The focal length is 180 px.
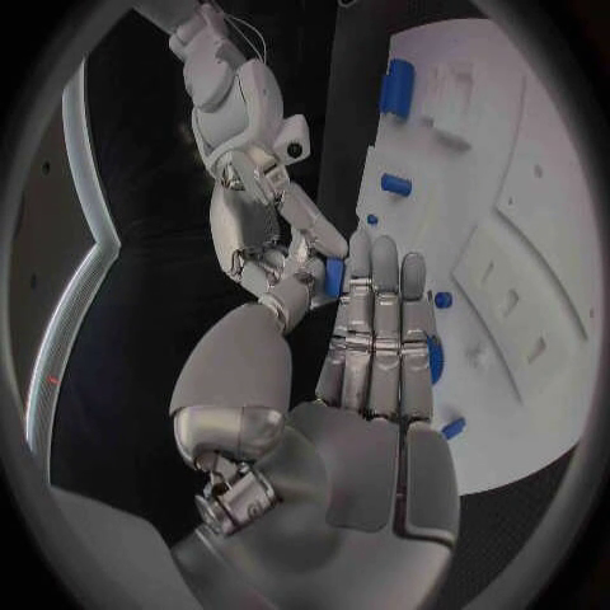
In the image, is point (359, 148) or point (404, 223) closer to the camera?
point (404, 223)

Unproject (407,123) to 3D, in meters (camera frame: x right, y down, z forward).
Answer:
(0.130, -0.190, 0.160)

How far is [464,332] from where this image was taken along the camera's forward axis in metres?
0.13

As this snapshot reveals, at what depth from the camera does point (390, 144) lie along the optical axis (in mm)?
201

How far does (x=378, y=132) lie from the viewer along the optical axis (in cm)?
22.3

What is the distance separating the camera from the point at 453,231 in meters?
0.13

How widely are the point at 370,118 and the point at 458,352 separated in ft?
1.08

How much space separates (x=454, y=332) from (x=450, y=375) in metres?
0.04

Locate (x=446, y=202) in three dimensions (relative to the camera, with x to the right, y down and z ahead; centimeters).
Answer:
(14.2, -8.4, 13.5)

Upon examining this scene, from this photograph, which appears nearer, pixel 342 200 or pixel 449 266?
pixel 449 266

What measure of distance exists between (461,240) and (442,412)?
152mm

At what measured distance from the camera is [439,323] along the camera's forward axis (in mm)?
165

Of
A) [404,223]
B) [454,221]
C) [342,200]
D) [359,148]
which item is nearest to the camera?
[454,221]

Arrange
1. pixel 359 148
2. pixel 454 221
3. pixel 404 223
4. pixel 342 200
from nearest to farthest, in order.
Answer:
pixel 454 221 < pixel 404 223 < pixel 359 148 < pixel 342 200

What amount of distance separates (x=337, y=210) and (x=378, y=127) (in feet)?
0.82

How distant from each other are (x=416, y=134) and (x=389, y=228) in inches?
4.37

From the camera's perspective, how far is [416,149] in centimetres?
15.8

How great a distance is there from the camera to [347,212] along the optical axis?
401 millimetres

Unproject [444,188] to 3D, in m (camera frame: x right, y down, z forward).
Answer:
(0.141, -0.096, 0.134)

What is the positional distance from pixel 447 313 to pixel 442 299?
2.0 centimetres

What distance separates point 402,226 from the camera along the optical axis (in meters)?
0.20

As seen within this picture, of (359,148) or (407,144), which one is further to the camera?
(359,148)

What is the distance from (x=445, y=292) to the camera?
147mm
